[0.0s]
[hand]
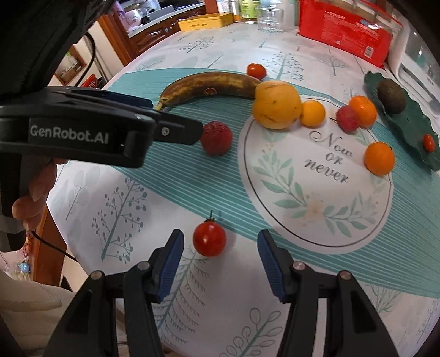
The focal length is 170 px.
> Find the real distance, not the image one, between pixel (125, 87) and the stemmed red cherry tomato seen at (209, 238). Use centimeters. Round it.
about 38 cm
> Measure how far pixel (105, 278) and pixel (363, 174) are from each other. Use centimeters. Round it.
about 24 cm
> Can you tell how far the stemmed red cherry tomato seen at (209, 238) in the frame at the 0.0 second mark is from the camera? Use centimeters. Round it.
about 12 cm
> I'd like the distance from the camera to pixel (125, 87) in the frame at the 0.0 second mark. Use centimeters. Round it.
about 30 cm
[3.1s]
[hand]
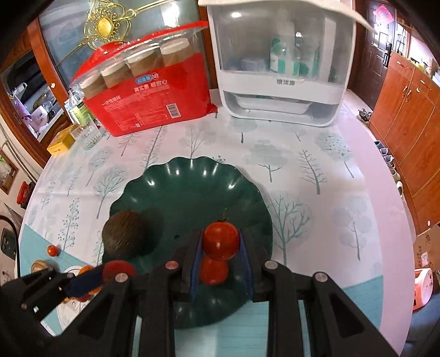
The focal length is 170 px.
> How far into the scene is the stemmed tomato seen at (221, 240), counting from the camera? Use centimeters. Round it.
about 10 cm
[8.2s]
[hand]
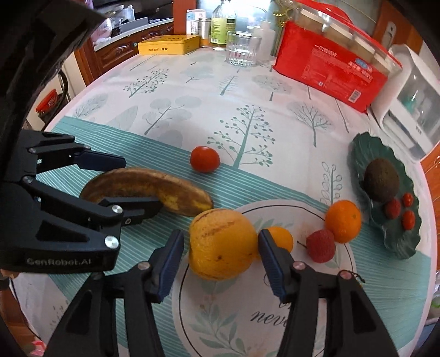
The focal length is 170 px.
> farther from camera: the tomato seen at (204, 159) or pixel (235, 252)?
the tomato seen at (204, 159)
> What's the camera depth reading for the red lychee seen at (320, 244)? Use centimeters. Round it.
about 12 cm
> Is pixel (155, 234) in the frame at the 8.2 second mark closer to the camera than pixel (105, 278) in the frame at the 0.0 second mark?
nope
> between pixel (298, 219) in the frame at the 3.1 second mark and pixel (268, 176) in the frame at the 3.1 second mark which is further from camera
pixel (268, 176) in the frame at the 3.1 second mark
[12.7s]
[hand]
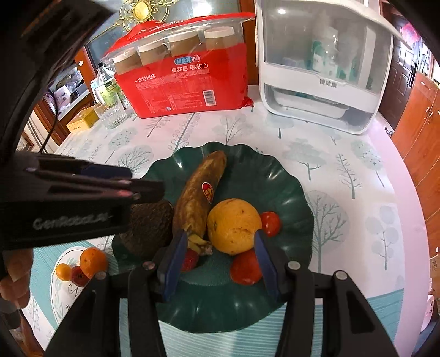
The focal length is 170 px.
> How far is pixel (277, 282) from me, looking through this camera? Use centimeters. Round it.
about 7 cm
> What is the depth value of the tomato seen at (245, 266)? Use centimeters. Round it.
about 14 cm
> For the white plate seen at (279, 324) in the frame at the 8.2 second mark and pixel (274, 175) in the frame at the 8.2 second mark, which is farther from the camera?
pixel (274, 175) in the frame at the 8.2 second mark
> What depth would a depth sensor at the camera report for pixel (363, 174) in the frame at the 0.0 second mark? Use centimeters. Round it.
about 14 cm
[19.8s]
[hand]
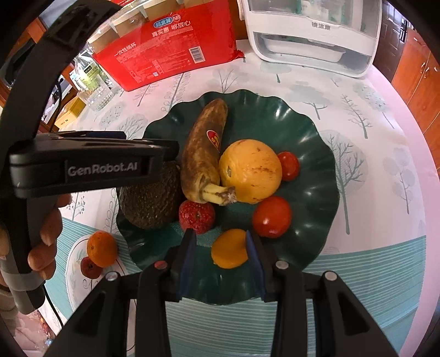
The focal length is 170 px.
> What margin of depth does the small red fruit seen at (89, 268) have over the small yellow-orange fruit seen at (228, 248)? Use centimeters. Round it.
about 2 cm
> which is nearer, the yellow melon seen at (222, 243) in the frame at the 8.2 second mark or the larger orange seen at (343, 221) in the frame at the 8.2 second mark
the yellow melon
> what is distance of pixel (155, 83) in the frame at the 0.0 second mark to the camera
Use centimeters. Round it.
about 27 cm
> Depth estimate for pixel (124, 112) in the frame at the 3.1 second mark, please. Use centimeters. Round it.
about 32 cm
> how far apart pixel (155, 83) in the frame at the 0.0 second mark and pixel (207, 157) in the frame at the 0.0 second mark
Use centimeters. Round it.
about 22 cm
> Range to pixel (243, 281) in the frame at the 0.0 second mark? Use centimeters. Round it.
about 12 cm
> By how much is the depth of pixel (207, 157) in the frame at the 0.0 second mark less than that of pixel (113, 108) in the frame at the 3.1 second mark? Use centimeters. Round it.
12 cm
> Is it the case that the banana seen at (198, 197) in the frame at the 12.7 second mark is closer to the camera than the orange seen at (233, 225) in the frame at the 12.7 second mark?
nope
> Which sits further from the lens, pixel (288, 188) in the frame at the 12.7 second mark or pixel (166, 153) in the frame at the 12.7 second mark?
pixel (166, 153) in the frame at the 12.7 second mark
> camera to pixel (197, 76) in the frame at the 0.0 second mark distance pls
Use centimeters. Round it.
about 20 cm
